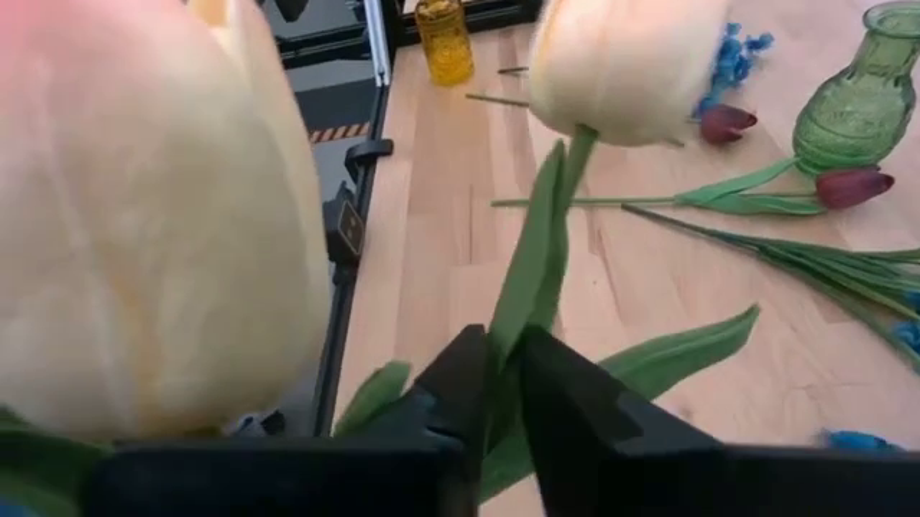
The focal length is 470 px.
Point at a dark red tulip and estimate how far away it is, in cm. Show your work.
Position in the image: (726, 119)
Endpoints: (700, 124), (753, 124)
Apparent span = 753 − 700 = 53 px
Real span ≈ 5.0 cm
Depth = focal length × real span ÷ apparent span = 470 × 5.0 ÷ 53 = 44.3 cm
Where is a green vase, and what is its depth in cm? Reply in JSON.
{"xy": [854, 117], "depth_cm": 36.7}
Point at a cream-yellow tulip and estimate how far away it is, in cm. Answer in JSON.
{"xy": [164, 263], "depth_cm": 5.5}
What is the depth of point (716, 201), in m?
0.415
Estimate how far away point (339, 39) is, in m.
0.760
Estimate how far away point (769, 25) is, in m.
0.589
